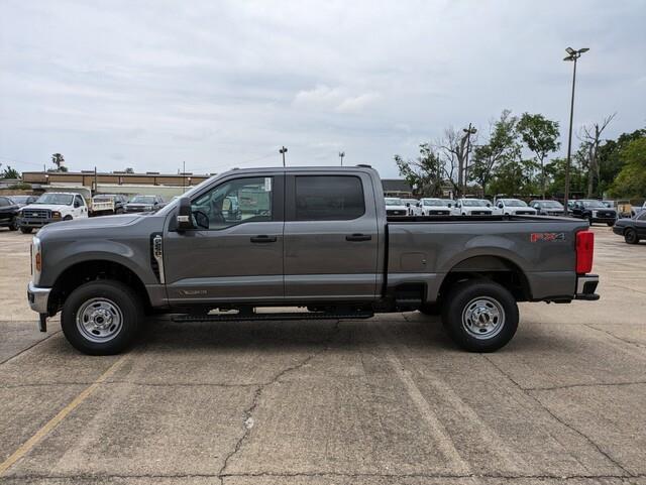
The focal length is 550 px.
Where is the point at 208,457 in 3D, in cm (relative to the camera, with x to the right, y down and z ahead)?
(-75, 141, 363)

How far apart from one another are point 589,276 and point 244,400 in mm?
4021

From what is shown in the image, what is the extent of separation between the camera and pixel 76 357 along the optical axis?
5855 millimetres

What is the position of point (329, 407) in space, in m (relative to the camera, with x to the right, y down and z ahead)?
(0.05, 1.35, 4.50)

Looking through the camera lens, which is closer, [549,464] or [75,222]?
[549,464]

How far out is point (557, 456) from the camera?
3.70 metres

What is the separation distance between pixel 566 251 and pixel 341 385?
9.64ft

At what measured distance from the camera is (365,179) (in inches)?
239

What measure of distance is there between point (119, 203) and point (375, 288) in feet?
138

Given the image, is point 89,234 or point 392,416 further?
point 89,234

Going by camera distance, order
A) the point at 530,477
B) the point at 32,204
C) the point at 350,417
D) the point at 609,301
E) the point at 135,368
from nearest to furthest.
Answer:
the point at 530,477 < the point at 350,417 < the point at 135,368 < the point at 609,301 < the point at 32,204

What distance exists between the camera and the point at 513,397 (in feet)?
15.7

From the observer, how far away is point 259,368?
552cm

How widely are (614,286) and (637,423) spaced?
780 cm

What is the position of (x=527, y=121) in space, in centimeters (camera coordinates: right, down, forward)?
(2687, -1592, 7275)

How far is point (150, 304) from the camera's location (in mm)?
5895

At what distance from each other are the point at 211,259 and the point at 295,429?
2.29m

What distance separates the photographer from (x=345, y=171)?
614cm

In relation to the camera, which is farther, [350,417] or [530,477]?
[350,417]

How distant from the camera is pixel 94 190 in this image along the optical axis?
7381 centimetres

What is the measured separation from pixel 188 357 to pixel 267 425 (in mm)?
2041

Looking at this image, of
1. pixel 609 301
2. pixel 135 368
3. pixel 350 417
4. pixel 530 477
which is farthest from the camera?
pixel 609 301

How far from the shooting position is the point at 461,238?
19.5 feet
